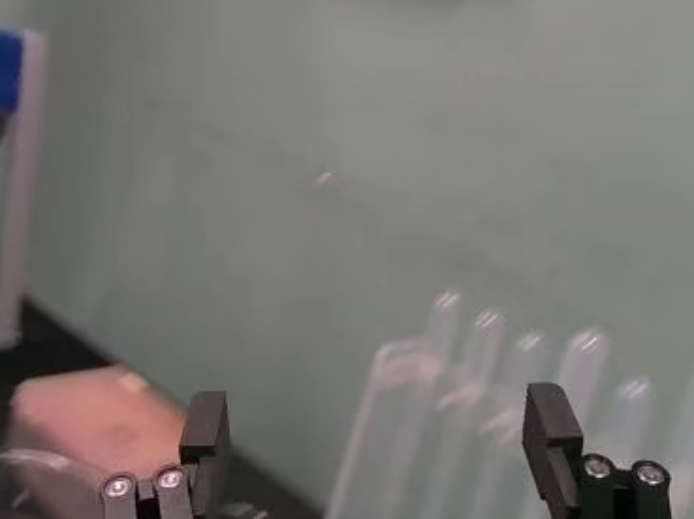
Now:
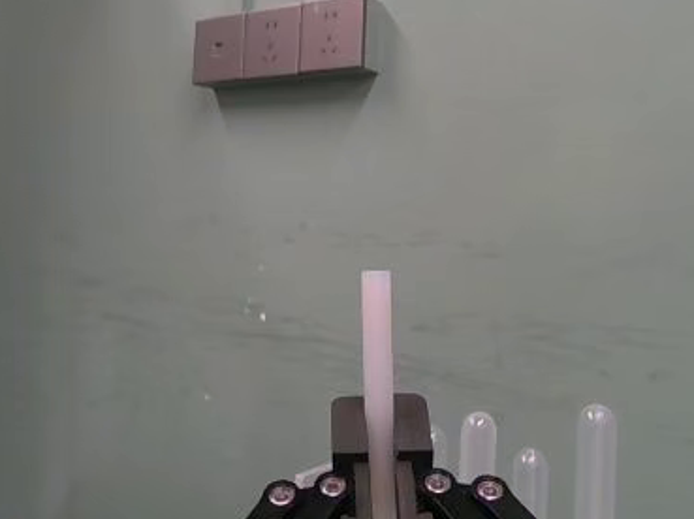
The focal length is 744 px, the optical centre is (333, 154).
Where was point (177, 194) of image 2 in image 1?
[262, 37]
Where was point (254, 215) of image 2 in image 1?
[337, 74]
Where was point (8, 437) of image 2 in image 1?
[57, 233]
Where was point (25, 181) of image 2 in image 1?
out of view
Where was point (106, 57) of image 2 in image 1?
out of view
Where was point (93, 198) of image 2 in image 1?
[175, 23]
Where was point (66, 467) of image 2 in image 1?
[108, 272]
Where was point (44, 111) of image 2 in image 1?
out of view
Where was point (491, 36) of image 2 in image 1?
out of view
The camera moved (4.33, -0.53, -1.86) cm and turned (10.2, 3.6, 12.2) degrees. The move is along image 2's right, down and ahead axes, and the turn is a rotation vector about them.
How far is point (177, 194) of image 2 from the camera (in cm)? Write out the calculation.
Same point in image 1: (262, 37)
Lens distortion: small
With the camera's turn undone = (262, 37) rotated by (-10.2, -3.6, -12.2) degrees = (207, 192)
Disparity in x = 207 − 177 = 30 px
Pixels from centre = 207 − 333 = -126 px
Depth = (focal length × move right − pixels from centre × move ahead) ÷ disparity = (744 × 4.33 − (-126) × (-1.86)) ÷ 30 = (3221.52 − 234.36) ÷ 30 = 2987.16 ÷ 30 = 99.6 cm
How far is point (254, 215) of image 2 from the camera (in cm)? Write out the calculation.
Same point in image 1: (337, 74)
Lens distortion: small
With the camera's turn undone = (337, 74) rotated by (-10.2, -3.6, -12.2) degrees = (288, 212)
Disparity in x = 288 − 254 = 34 px
Pixels from centre = 288 − 333 = -45 px
Depth = (focal length × move right − pixels from centre × move ahead) ÷ disparity = (744 × 4.33 − (-45) × (-1.86)) ÷ 34 = (3221.52 − 83.7) ÷ 34 = 3137.82 ÷ 34 = 92.3 cm
